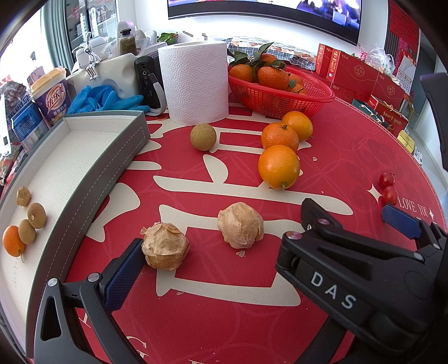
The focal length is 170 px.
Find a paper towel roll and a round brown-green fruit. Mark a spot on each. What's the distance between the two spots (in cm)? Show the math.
Paper towel roll: pixel (195, 83), depth: about 15.5 cm
Round brown-green fruit: pixel (203, 137), depth: about 15.3 cm
Gap across the image: about 6.4 cm
Depth gap = 15.5 - 15.3 = 0.2 cm
Distance = sqrt(gap across the image^2 + depth gap^2) = sqrt(6.4^2 + 0.2^2) = 6.4 cm
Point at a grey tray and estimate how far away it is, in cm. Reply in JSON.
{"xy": [111, 165], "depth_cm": 13.0}
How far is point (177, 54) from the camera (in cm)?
12.7
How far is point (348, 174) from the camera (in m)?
0.155
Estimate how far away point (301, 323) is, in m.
0.079
